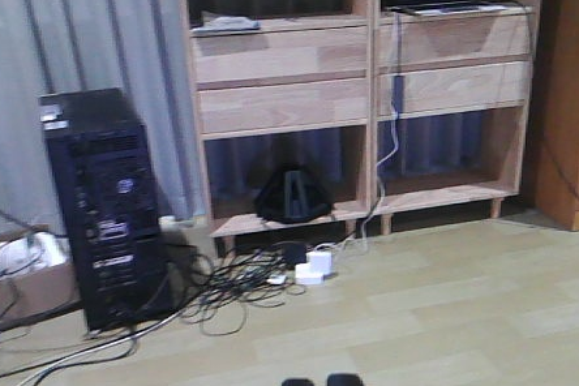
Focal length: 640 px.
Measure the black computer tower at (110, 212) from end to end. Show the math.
Actual size ≈ 73.1 cm
Endpoints: (86, 91), (132, 324)
Apparent size = √((132 - 86)² + (324 - 91)²) = 237 px
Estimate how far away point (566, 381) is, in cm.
159.2
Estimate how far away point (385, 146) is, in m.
2.283
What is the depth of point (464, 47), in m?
2.130
